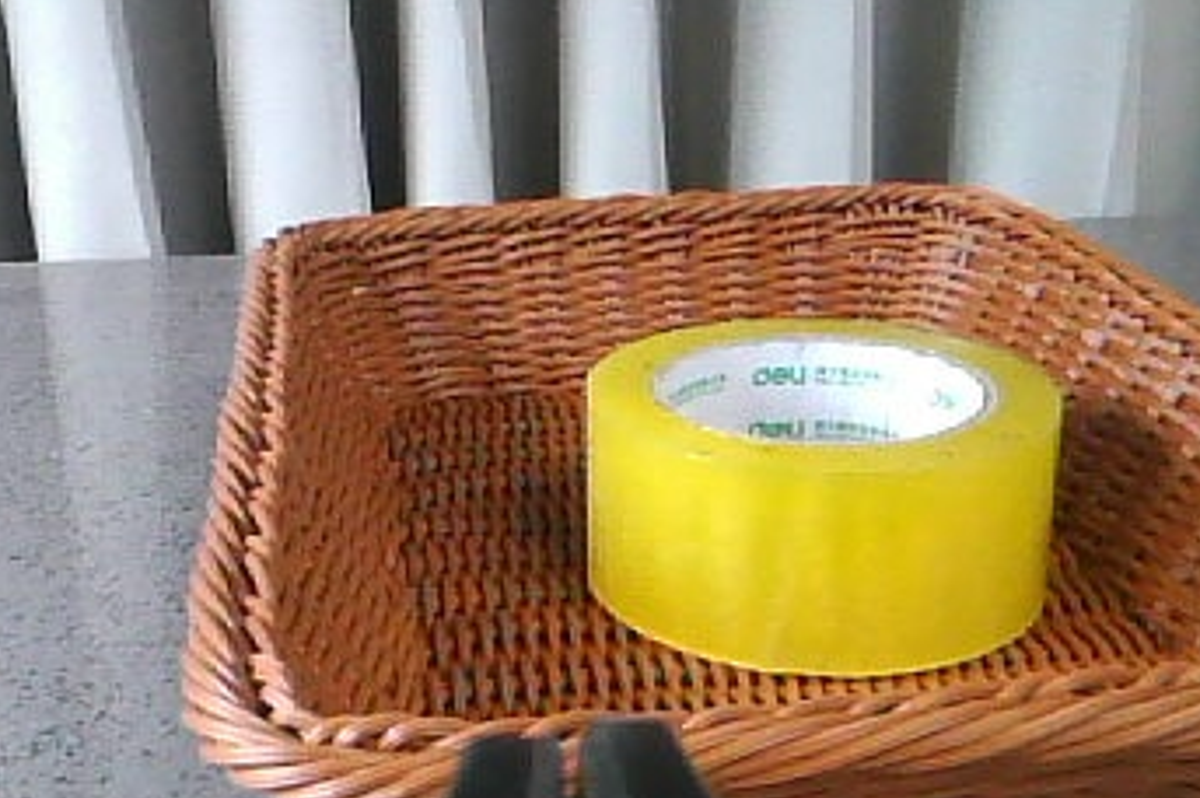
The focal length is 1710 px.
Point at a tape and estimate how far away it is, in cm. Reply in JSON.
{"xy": [827, 505], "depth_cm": 35.9}
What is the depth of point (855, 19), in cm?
74.8
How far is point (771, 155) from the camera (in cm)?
77.5
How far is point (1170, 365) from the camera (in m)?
0.427
